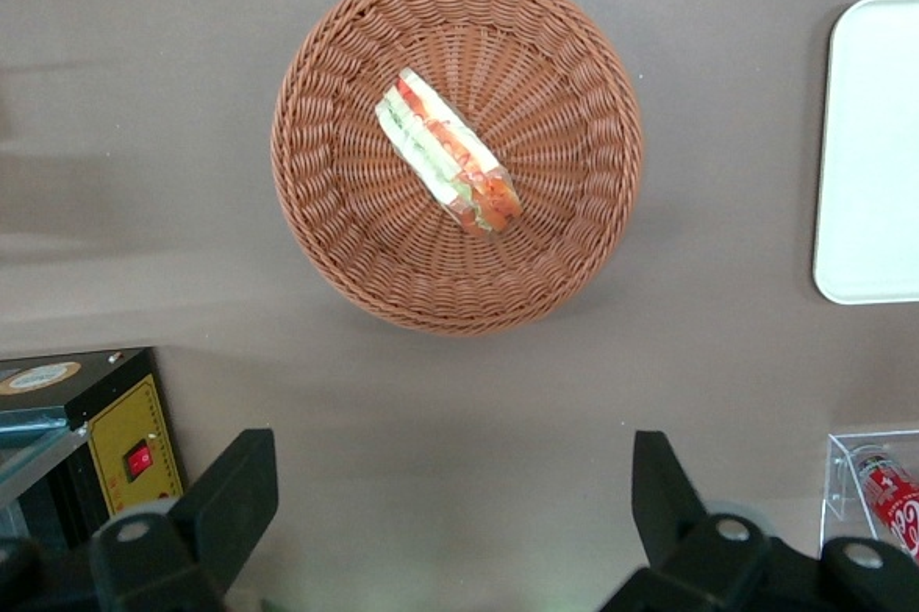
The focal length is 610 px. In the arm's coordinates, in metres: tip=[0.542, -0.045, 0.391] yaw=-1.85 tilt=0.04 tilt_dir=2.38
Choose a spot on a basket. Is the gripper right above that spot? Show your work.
Basket: pixel (336, 253)
Going straight down, the gripper lands at: (496, 216)
Offset right in the picture ≈ -0.133 m
Offset up in the picture ≈ -0.023 m
Picture right, in the arm's axes = (cos(yaw), sin(yaw)) = (cos(-1.85), sin(-1.85)) = (-0.276, -0.961)
Picture up, in the arm's axes = (-sin(yaw), cos(yaw)) = (0.961, -0.276)
Move = offset right × picture right + offset up × picture up = -0.133 × (-0.276, -0.961) + (-0.023) × (0.961, -0.276) = (0.015, 0.134) m
Goal = tip + move = (0.542, -0.045) + (0.015, 0.134) = (0.557, 0.089) m
Length of the move = √(0.015² + 0.134²) = 0.135 m
Lined up (within 0.02 m)? 0.135 ≥ 0.02, so no
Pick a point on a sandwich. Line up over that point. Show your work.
Sandwich: pixel (447, 152)
Going straight down, the gripper lands at: (496, 216)
Offset right in the picture ≈ -0.031 m
Offset up in the picture ≈ 0.063 m
Picture right, in the arm's axes = (cos(yaw), sin(yaw)) = (cos(-1.85), sin(-1.85)) = (-0.276, -0.961)
Picture up, in the arm's axes = (-sin(yaw), cos(yaw)) = (0.961, -0.276)
Move = offset right × picture right + offset up × picture up = -0.031 × (-0.276, -0.961) + 0.063 × (0.961, -0.276) = (0.069, 0.012) m
Goal = tip + move = (0.542, -0.045) + (0.069, 0.012) = (0.611, -0.033) m
Length of the move = √(0.069² + 0.012²) = 0.070 m
Lined up already (within 0.02 m)? 0.070 ≥ 0.02, so no
